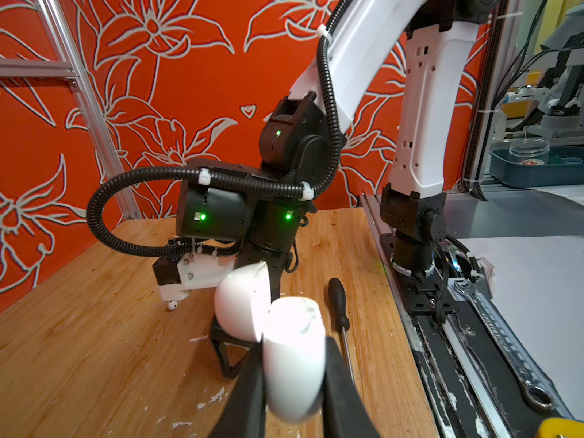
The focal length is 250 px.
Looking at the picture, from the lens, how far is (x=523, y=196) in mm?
615

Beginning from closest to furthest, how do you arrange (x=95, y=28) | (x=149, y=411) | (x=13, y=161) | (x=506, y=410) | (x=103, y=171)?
(x=506, y=410) < (x=149, y=411) < (x=13, y=161) < (x=95, y=28) < (x=103, y=171)

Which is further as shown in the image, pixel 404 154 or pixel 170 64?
pixel 170 64

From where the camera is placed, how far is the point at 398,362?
0.307 meters

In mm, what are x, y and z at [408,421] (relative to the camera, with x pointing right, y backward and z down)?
(118, -256, 192)

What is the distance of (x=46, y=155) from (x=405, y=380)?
2.709ft

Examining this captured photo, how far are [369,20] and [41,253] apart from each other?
30.19 inches

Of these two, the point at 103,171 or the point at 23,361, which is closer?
the point at 23,361

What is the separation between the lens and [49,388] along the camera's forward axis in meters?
0.328

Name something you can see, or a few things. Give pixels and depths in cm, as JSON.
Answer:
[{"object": "charging case", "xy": [294, 371], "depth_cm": 7.2}, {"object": "black-handled screwdriver", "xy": [339, 303], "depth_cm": 36.9}]

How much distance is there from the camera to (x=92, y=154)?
686mm

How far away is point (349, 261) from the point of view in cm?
47.6

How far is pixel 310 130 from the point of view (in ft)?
0.727

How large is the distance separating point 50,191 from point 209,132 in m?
0.395

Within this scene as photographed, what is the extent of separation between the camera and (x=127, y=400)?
30.4cm

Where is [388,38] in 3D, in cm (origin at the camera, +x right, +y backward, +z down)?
(9.5, -23.7, -16.7)

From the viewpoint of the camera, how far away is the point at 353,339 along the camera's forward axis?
1.112 ft

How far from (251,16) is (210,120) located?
9.99 inches
